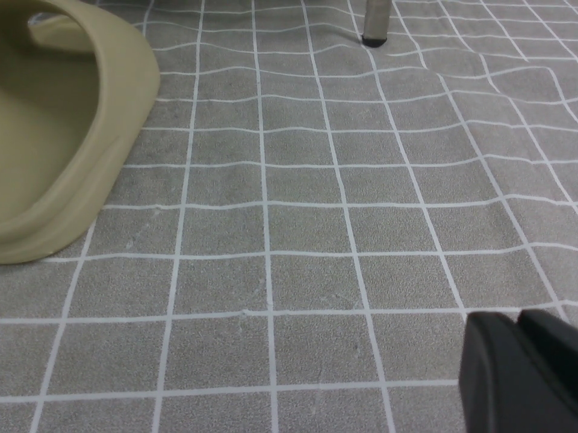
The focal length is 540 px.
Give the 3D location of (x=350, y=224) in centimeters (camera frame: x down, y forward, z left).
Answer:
(0.4, 32.5, -3.7)

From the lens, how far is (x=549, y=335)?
0.290 ft

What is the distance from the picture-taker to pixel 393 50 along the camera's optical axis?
488 mm

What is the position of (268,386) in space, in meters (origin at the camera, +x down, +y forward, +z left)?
(0.077, 0.246, 0.009)

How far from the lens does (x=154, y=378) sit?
0.807ft

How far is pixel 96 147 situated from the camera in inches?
12.51

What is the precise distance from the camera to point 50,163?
0.332 meters

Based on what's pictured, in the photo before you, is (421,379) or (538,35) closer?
(421,379)

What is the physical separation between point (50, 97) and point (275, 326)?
9.20 inches

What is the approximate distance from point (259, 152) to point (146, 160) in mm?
75

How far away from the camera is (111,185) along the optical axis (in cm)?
33.5

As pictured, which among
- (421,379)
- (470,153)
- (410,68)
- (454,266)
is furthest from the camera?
(410,68)

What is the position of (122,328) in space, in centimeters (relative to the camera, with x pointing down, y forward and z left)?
(5.5, 26.5, 8.1)

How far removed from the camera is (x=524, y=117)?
0.417 metres

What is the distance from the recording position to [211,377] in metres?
0.247

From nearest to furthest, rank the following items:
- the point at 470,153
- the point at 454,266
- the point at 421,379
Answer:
the point at 421,379 → the point at 454,266 → the point at 470,153

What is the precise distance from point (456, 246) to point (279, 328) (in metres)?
0.117

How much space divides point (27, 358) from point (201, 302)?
0.083m

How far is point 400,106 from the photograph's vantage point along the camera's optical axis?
422mm

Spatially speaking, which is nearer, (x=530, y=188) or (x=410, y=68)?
(x=530, y=188)

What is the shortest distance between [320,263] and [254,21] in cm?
31.0

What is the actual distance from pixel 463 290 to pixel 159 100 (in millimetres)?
260

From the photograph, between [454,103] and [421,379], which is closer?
[421,379]
